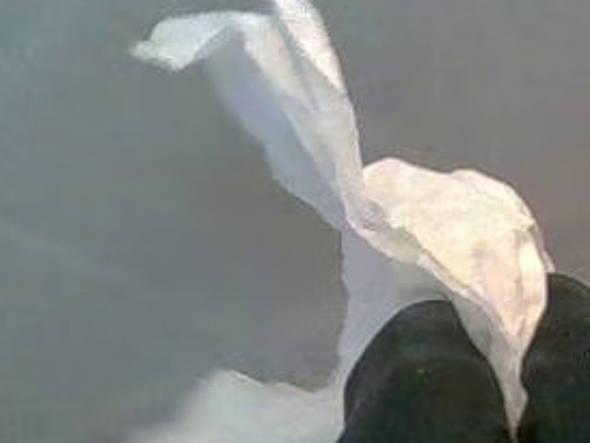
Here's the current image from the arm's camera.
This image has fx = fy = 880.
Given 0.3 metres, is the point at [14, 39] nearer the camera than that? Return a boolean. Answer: True
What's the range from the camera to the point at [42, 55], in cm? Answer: Approximately 18.2 centimetres
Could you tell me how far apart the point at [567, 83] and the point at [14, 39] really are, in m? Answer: Approximately 0.106 metres
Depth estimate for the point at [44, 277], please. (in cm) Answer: Approximately 26.1 centimetres
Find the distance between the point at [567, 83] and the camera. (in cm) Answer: Approximately 16.5 centimetres
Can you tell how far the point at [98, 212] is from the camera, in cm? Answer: Approximately 22.5 centimetres
